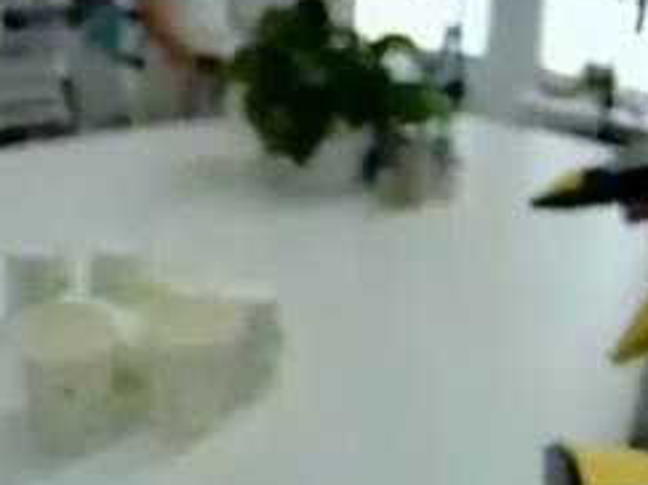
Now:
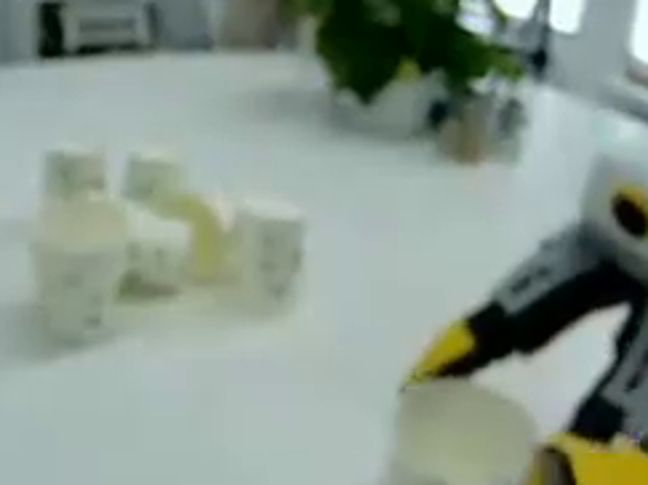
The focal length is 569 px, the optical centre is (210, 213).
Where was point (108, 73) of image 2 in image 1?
[43, 160]
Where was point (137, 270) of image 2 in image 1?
[121, 368]
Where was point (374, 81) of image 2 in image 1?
[307, 141]
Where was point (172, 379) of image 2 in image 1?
[178, 474]
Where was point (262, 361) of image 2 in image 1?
[261, 441]
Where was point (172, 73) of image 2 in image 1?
[107, 155]
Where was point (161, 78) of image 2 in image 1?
[93, 160]
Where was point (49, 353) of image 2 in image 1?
[49, 465]
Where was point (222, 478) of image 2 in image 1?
out of view
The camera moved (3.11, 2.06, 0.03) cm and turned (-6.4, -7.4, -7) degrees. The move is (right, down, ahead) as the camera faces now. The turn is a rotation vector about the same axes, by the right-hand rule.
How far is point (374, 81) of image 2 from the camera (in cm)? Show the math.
In image 1: (307, 141)
Lens distortion: too large to triangulate
Depth ≈ 83.9 cm
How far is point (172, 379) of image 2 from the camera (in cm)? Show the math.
In image 1: (178, 474)
Lens distortion: too large to triangulate
Depth ≈ 35.6 cm
